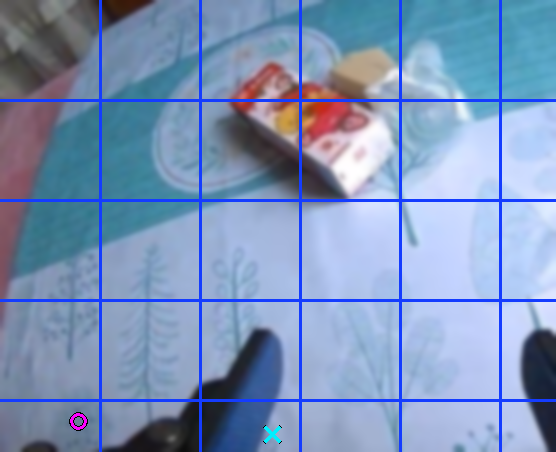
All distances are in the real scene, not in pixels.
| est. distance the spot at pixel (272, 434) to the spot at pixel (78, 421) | 7.5 inches |
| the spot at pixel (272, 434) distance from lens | 10.6 inches |
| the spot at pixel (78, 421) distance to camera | 13.7 inches |
